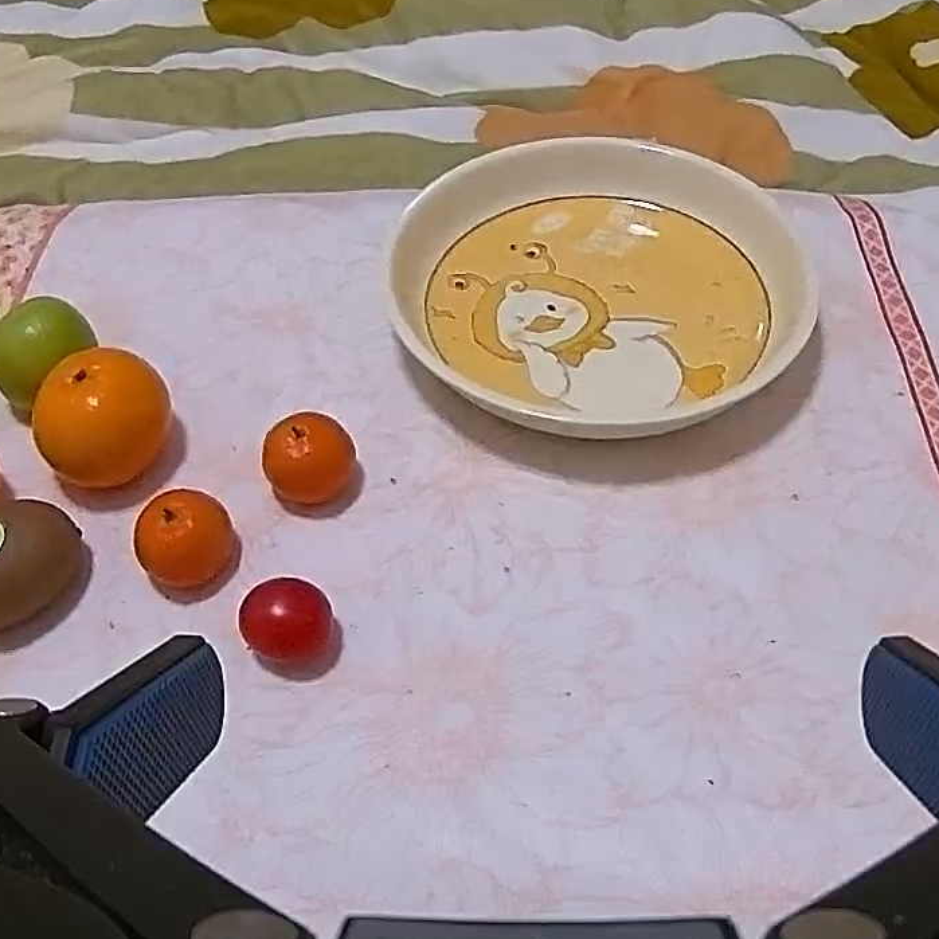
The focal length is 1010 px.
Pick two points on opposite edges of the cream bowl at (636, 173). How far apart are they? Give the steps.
True span ≈ 19.5 cm
Edges: (387, 288), (814, 288)
Span in the image = 814 - 387 = 427 px
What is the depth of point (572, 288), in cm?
48.0
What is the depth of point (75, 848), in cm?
6.5
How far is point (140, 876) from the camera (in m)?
0.063
